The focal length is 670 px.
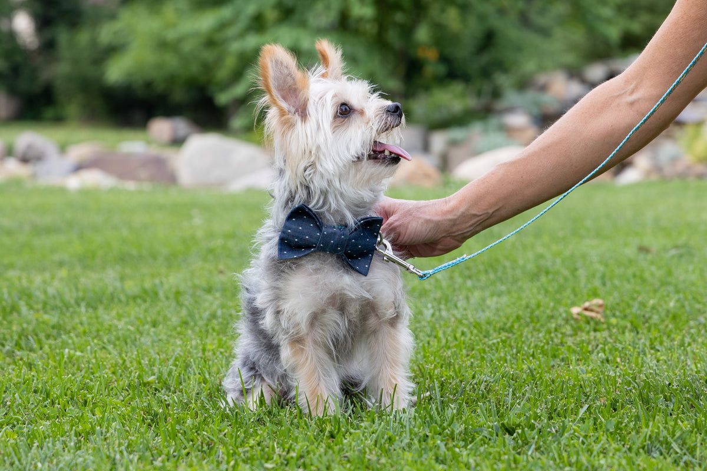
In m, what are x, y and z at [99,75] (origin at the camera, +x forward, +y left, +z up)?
(30.48, 11.53, 7.25)

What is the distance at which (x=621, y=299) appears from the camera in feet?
15.1

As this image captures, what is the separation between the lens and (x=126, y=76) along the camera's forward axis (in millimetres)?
26281

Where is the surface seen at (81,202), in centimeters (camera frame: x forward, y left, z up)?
(1024, 415, 50)

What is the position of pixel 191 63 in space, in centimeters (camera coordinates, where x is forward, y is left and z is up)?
(2531, 609, 649)

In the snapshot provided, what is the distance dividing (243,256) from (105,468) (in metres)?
4.03

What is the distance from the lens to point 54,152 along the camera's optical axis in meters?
19.4

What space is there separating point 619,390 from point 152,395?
7.11 feet

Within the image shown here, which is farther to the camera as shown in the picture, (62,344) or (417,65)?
(417,65)

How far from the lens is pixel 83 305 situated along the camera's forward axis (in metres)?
4.79

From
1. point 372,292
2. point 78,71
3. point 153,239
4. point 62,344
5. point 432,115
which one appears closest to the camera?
point 372,292

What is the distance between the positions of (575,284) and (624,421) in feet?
8.30

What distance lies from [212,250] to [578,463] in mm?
4895

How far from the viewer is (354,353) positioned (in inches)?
123

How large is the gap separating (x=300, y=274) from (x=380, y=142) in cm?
69

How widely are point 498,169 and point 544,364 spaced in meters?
1.11

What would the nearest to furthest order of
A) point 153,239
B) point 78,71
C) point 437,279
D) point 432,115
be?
point 437,279
point 153,239
point 432,115
point 78,71

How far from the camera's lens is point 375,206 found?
10.2ft

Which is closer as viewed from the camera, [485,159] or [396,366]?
[396,366]

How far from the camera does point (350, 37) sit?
1775 centimetres

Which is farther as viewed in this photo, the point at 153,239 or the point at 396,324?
the point at 153,239

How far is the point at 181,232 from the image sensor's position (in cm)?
761

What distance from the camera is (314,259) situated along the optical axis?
281cm
